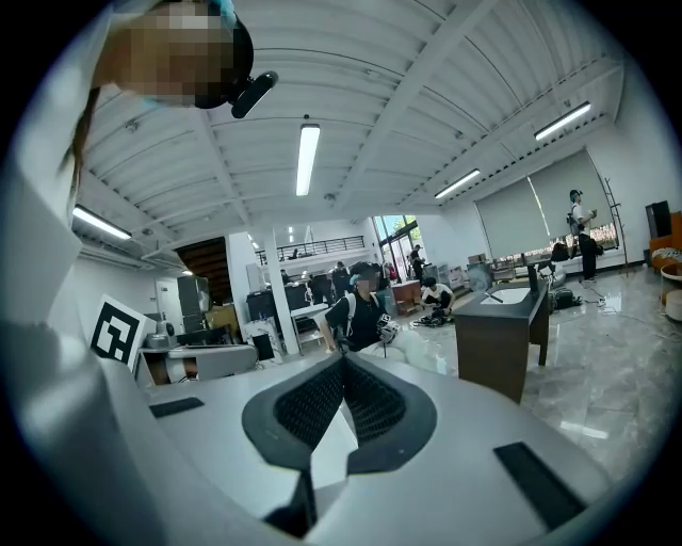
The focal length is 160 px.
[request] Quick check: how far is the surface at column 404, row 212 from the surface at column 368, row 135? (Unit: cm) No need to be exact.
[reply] 286 centimeters.
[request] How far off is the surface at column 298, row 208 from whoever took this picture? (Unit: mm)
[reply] 3302 millimeters.
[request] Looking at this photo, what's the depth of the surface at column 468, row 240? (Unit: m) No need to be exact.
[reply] 3.94 meters.
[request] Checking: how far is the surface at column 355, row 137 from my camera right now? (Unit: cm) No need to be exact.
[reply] 174 centimeters.
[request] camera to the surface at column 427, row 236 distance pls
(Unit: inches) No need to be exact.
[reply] 195 inches.
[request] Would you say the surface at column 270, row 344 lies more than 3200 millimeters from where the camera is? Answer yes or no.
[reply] No.
